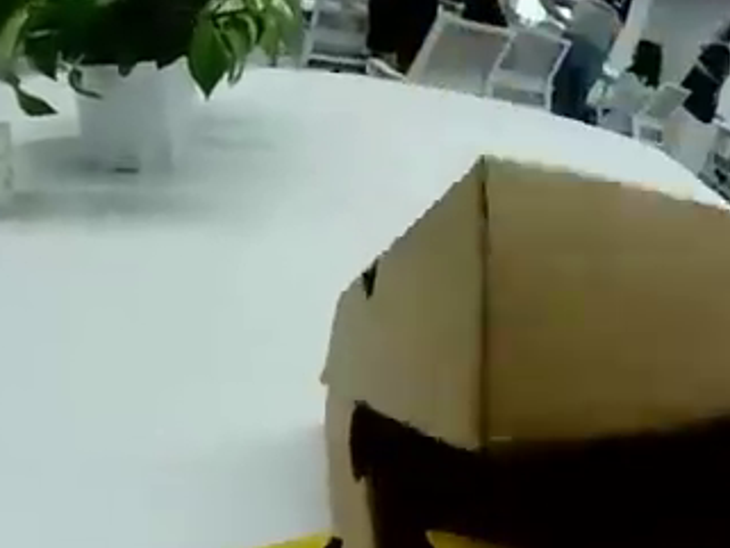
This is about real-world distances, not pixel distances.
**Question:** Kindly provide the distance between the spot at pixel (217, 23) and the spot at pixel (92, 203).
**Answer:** Just about 21.8 centimetres.

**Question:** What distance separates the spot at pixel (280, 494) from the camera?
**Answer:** The depth is 22.4 centimetres.

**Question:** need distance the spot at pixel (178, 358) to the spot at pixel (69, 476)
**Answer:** My estimate is 10.5 centimetres.

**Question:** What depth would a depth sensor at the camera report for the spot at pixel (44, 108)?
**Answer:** Somewhere near 45.7 centimetres.

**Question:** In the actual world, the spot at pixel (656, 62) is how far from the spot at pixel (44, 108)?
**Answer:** I get 346.8 centimetres.

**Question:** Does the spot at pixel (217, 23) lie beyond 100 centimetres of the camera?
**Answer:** No.

